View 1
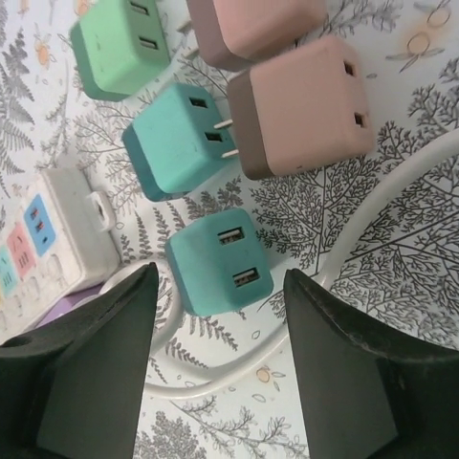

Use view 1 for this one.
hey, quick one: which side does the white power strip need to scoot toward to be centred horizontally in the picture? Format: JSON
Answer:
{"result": "right"}
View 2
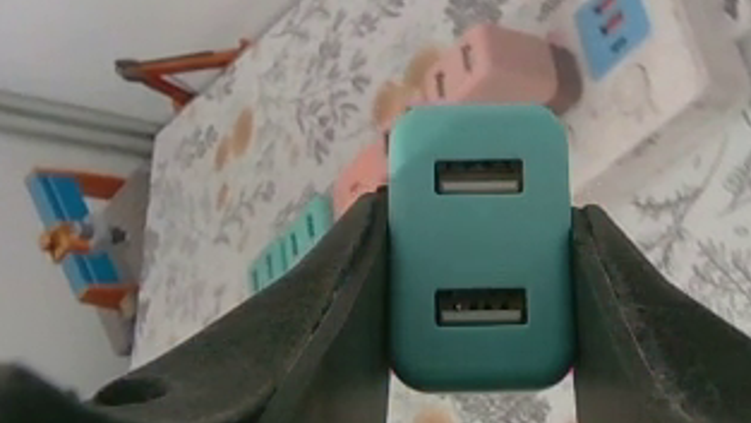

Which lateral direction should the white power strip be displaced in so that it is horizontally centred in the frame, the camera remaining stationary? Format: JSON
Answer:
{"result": "left"}
